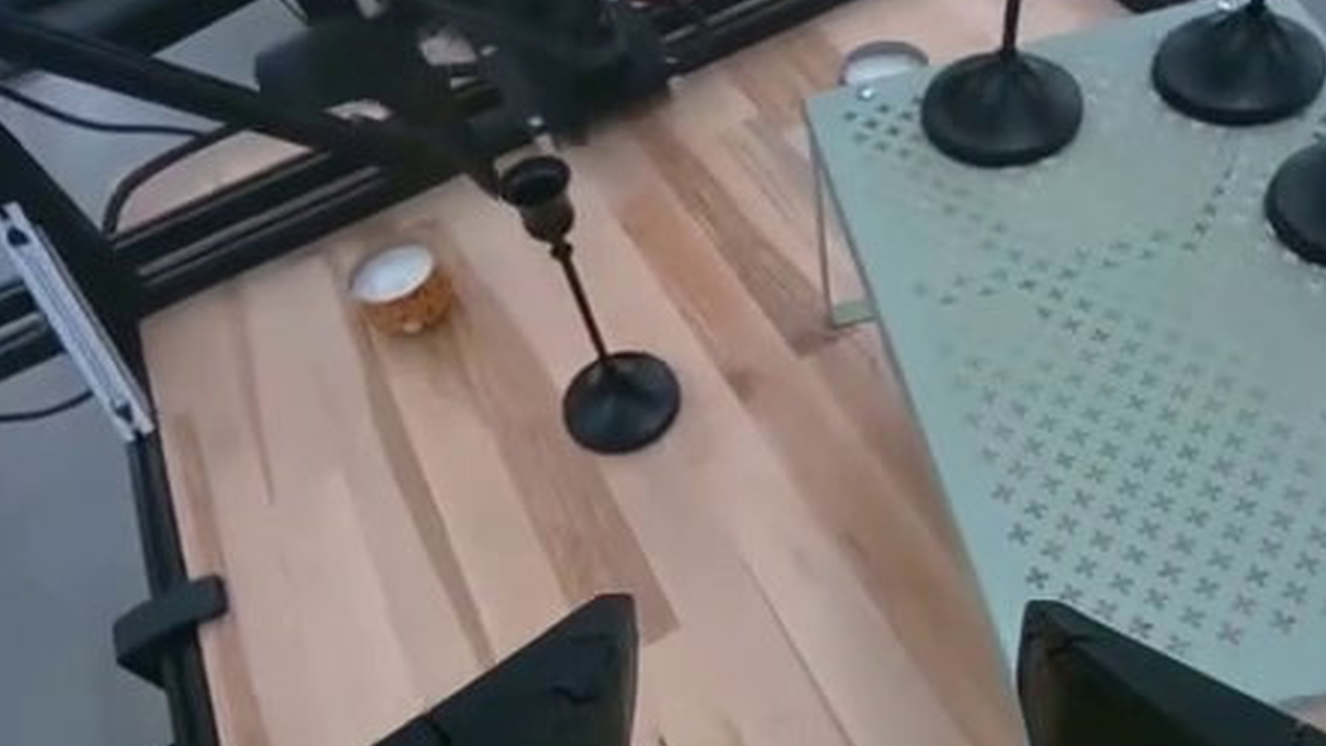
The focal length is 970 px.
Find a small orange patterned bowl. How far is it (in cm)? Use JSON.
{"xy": [401, 293], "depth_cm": 59.7}
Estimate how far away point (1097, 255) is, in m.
0.375
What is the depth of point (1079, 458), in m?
0.328
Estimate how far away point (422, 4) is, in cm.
44.8
